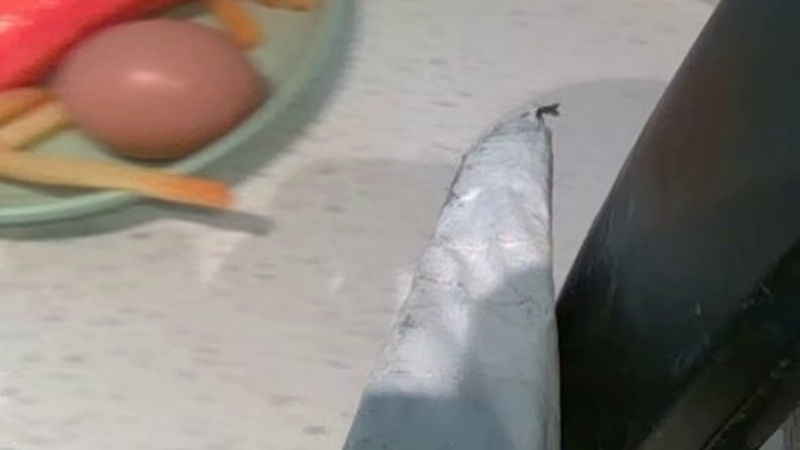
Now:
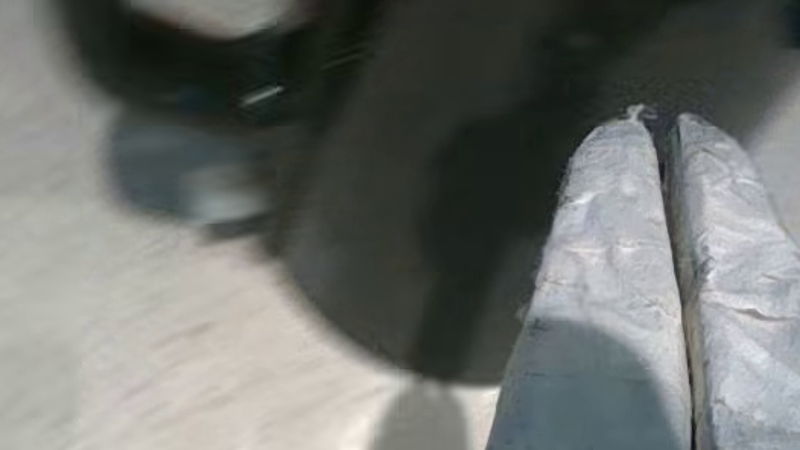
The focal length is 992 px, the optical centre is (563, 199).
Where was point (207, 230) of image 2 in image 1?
out of view
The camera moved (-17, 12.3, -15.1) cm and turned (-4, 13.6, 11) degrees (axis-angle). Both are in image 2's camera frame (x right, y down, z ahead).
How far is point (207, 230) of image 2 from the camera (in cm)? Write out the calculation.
Same point in image 1: out of view, so can't triangulate
Depth ≈ 31.7 cm
